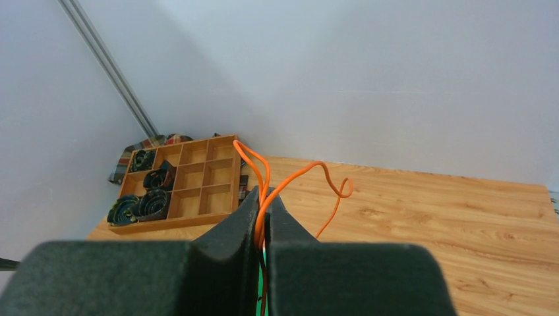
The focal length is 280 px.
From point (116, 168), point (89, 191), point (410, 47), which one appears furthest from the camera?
point (116, 168)

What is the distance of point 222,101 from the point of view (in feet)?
2.65

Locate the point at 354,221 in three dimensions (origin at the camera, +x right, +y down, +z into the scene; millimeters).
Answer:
(182, 152, 662)

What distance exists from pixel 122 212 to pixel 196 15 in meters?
0.54

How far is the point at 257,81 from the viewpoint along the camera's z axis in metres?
0.71

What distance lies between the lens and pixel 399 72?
1.879 ft

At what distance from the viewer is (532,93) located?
1.678 ft

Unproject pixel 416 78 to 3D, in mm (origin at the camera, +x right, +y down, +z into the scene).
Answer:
(281, -157, 568)

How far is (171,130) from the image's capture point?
99.0 centimetres

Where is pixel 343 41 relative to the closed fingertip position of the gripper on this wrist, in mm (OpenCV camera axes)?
(141, -251, 421)

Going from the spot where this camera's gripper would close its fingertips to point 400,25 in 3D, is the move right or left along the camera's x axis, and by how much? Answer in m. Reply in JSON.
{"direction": "right", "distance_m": 0.231}

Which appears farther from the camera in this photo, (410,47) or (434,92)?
(434,92)

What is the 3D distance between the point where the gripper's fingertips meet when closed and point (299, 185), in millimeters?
636

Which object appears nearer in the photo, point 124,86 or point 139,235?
point 139,235

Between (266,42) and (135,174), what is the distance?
54.4 cm

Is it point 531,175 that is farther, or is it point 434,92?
point 531,175

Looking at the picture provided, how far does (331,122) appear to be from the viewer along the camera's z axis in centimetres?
72.1

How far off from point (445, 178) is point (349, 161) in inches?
9.31

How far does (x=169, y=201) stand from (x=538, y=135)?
0.84 m

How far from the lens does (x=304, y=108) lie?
28.39 inches

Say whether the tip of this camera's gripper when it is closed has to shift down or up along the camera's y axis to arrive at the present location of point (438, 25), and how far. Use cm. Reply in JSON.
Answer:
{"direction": "up", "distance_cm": 24.9}

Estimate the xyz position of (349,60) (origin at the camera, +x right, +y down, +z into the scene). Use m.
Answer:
(0.151, -0.202, 0.592)

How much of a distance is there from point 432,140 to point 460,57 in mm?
201

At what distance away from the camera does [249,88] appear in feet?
2.43

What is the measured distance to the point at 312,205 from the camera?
0.72 m

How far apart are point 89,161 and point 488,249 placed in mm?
1031

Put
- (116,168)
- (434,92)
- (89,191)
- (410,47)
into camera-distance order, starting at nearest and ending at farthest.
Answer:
(410,47), (434,92), (89,191), (116,168)
